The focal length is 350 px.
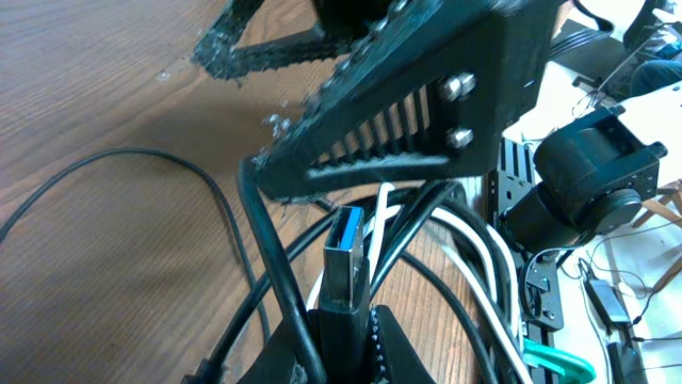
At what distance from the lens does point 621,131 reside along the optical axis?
275 mm

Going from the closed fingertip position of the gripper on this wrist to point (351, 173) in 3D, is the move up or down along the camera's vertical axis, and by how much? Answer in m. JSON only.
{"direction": "up", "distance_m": 0.040}

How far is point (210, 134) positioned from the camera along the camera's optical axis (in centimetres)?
38.4

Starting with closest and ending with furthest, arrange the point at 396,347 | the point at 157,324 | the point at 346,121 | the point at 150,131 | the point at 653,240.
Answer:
the point at 396,347 → the point at 346,121 → the point at 157,324 → the point at 150,131 → the point at 653,240

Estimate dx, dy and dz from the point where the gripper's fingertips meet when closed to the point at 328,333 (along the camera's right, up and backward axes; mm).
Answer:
(-2, 5, 23)

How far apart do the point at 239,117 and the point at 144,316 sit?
9.63 inches

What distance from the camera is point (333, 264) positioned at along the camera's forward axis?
0.069 meters

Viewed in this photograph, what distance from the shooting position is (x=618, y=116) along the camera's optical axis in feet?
0.922

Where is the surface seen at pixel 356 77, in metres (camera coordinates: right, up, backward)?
(0.003, 0.030, -0.090)

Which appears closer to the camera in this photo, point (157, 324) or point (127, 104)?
point (157, 324)

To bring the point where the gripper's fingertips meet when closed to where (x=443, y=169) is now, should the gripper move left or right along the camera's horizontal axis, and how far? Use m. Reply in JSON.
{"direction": "right", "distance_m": 0.034}

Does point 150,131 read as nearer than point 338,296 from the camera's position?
No

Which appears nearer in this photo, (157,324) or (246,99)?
(157,324)

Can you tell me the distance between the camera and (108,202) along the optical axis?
0.981ft

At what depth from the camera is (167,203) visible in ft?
1.033

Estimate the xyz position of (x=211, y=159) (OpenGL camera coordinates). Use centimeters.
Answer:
(-13.9, 3.5, -36.2)

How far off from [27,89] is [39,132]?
6.9cm

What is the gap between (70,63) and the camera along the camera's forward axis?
1.291ft

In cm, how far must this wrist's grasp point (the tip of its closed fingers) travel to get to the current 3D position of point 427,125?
6.3

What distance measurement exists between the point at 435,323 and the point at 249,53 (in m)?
0.269

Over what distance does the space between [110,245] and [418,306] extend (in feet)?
0.878

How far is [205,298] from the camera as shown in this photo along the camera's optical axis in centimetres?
27.1

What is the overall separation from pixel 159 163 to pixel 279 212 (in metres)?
0.128

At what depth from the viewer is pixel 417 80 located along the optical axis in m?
0.088

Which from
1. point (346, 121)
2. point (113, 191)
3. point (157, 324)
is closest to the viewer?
point (346, 121)

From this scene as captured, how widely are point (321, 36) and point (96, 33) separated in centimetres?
42.6

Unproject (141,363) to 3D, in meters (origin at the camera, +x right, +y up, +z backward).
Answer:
(-0.138, -0.115, -0.232)
